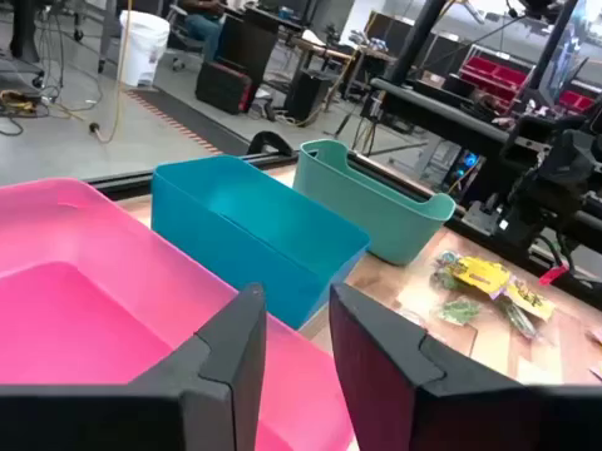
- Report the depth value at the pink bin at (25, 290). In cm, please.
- Approx. 28.1cm
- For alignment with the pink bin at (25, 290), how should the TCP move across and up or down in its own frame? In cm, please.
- Left: 17.5cm, then down: 8.0cm
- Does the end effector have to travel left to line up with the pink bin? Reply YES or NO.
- YES
